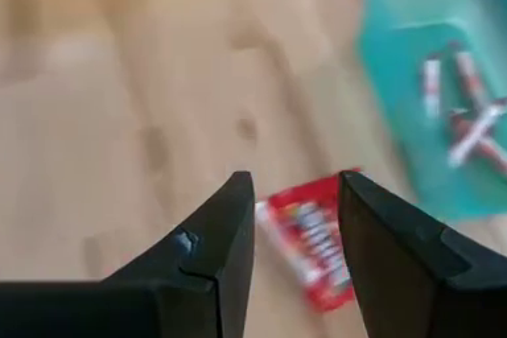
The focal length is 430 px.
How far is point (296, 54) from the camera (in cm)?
35.3
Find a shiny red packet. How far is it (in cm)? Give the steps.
Pixel: (306, 243)
Endpoints: (296, 186), (321, 312)
Apparent span = √((321 − 296)² + (312 − 186)²) = 128 px
Physical span ≈ 8.2 cm
Distance from the camera = focal length × physical span / apparent span = 430 × 8.2 / 128 = 27.5 cm
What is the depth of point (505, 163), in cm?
32.3
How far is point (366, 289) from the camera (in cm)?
9.0
